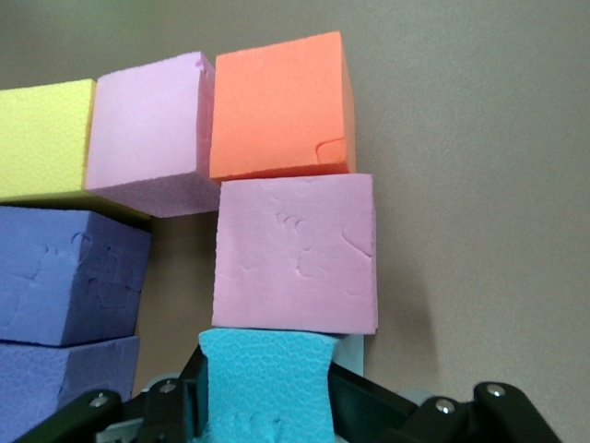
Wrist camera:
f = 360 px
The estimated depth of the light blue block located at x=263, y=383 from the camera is 4.9 in.
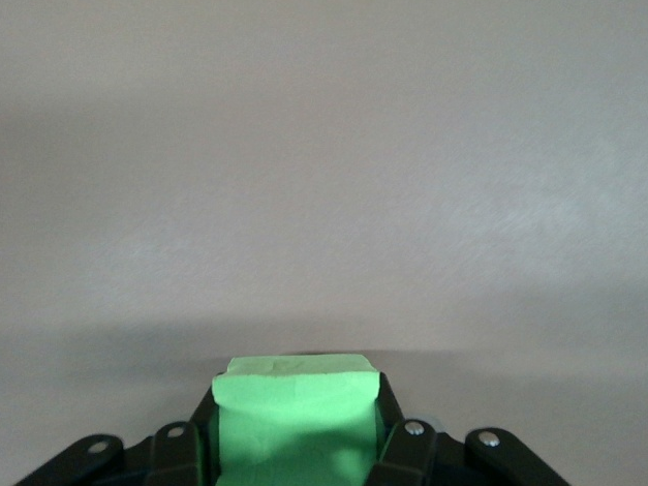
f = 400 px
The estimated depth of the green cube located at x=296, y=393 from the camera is 5.0 in.
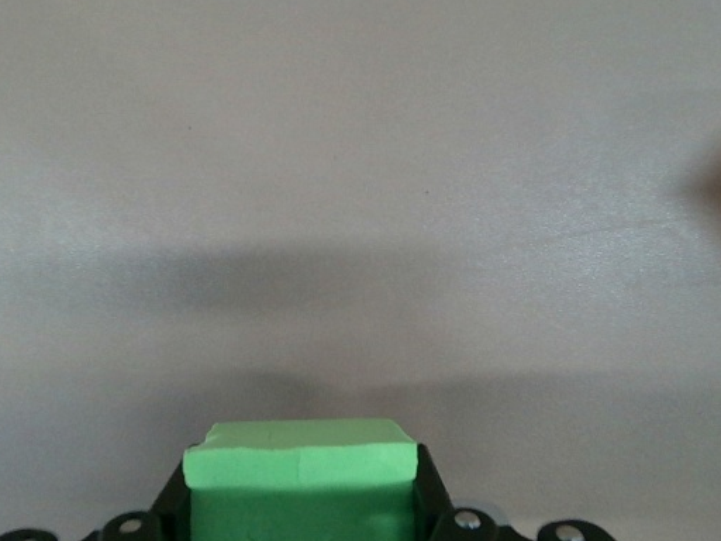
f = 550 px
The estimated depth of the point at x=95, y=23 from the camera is 10.5 in.
